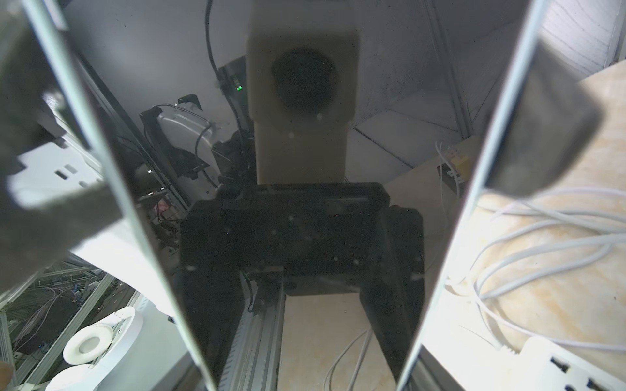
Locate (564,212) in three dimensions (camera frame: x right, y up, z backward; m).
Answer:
(0.305, -0.007, -0.261)

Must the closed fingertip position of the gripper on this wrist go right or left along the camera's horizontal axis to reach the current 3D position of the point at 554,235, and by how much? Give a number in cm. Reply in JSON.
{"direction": "right", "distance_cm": 28.1}

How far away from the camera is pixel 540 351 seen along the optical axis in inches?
7.15

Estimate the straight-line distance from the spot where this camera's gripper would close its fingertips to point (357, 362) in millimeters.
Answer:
225

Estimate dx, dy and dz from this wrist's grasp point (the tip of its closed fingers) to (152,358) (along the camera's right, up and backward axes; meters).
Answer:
(-0.332, -0.250, -0.367)

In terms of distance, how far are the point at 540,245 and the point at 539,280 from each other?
0.138 feet

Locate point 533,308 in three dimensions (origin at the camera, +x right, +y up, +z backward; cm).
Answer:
(22.9, -9.7, -22.3)

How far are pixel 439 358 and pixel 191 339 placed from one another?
0.878 ft

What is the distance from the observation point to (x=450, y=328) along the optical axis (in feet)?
0.807

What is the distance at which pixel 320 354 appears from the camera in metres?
0.299

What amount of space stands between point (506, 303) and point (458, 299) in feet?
0.143

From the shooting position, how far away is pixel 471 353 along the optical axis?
22.4 centimetres

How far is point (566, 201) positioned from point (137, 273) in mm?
499

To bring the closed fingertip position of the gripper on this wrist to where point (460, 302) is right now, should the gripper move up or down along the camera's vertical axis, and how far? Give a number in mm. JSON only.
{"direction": "down", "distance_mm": 55}

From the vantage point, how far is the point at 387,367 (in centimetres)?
25.3

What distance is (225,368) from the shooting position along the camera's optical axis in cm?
8.1

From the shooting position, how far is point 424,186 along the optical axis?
0.392 metres

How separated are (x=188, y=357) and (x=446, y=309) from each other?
0.926 feet

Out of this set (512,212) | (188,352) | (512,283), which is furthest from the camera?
(512,212)

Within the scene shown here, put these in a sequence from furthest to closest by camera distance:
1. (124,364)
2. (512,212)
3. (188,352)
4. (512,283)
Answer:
(124,364)
(512,212)
(512,283)
(188,352)

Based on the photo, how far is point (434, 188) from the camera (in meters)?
0.379

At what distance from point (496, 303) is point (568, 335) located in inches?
2.07

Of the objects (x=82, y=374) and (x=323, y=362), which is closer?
(x=323, y=362)

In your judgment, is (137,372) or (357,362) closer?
(357,362)

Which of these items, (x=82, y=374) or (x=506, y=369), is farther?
(x=82, y=374)

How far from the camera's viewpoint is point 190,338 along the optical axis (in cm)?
6.8

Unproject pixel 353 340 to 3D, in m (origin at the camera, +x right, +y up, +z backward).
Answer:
(0.058, -0.165, -0.288)
